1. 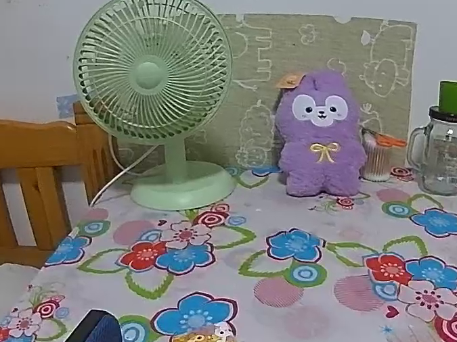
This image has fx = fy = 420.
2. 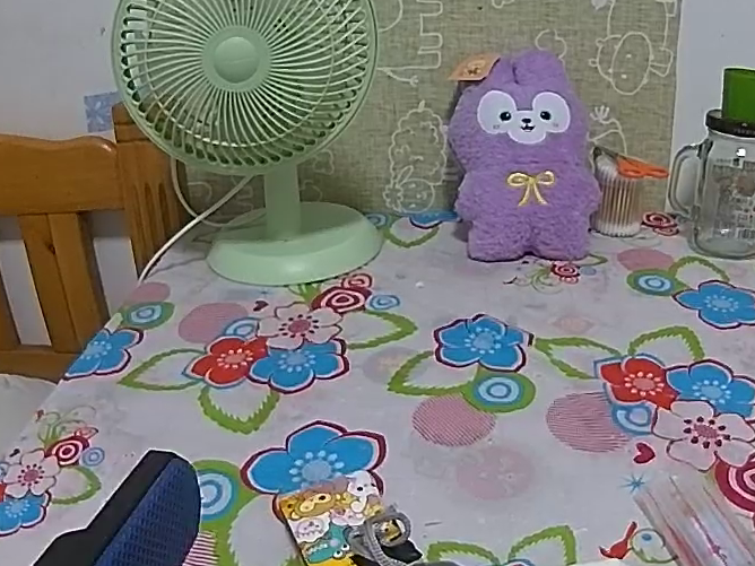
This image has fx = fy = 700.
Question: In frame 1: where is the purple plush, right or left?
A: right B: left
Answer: A

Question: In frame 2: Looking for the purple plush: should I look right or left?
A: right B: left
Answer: A

